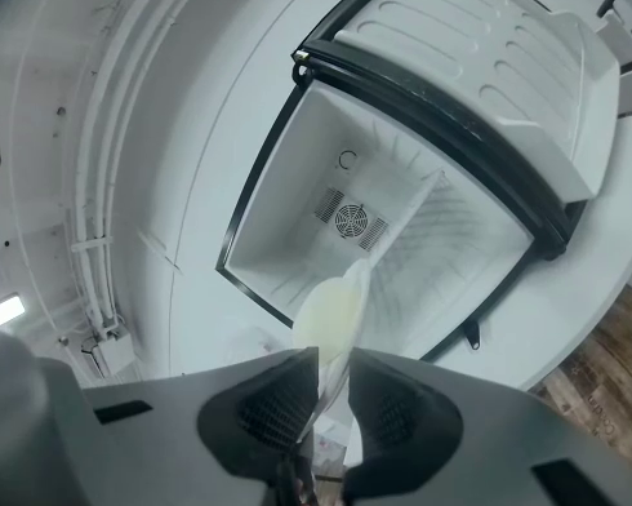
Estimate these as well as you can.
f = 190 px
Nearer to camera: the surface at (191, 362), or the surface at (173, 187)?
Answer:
the surface at (173, 187)
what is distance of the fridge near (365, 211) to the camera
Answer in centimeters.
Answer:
46.0 cm
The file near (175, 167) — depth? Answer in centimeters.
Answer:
file not found
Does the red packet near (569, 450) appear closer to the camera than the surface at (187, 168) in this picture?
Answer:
not in frame
